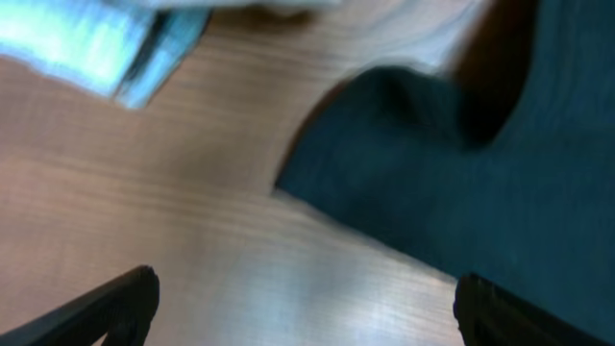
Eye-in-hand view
Input: Under 7 inches from my fingertips to the black garment at <479, 195>?
a: No b: Yes
Output: b: Yes
